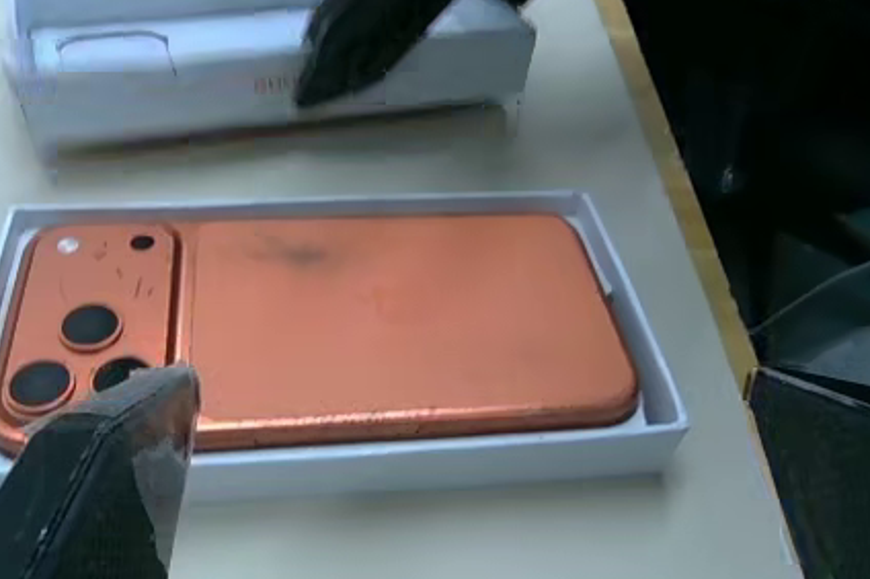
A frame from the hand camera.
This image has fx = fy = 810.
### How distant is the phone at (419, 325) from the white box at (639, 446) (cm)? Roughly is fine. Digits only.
6

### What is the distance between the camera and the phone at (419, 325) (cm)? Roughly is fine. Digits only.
22

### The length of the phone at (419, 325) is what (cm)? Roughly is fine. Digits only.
16

